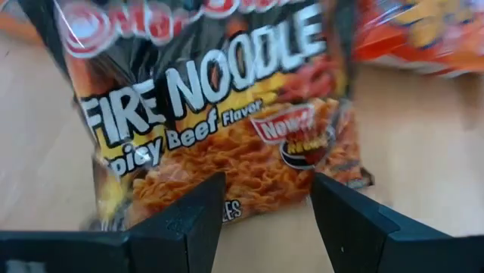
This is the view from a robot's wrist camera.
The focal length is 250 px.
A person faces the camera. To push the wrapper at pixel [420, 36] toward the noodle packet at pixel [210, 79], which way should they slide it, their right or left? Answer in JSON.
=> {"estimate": "right"}
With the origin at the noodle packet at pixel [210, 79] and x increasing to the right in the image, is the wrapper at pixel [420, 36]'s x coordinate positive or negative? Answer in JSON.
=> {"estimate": "positive"}
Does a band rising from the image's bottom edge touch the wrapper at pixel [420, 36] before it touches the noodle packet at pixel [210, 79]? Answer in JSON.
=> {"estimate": "no"}
